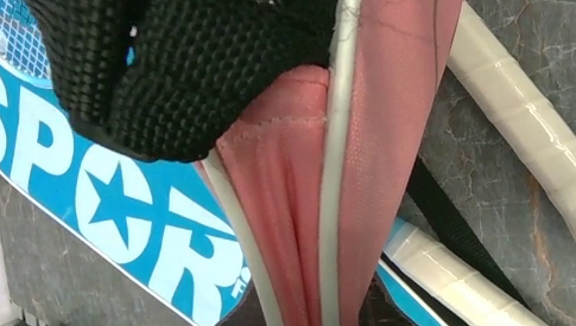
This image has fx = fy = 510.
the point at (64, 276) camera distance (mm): 535
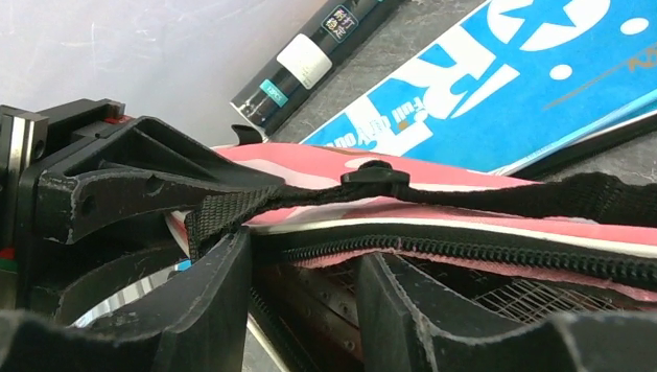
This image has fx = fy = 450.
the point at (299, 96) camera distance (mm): 543
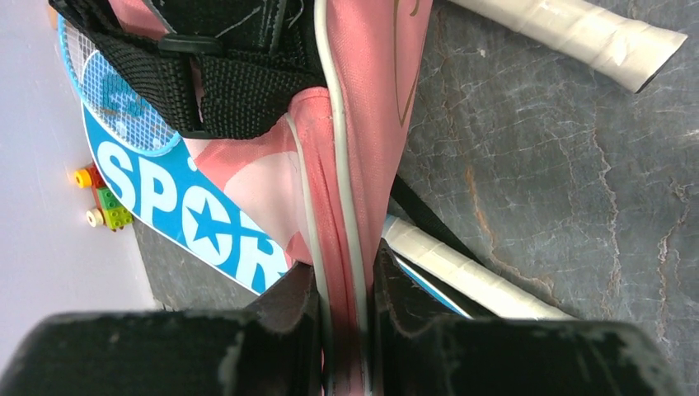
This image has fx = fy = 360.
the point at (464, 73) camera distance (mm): 246
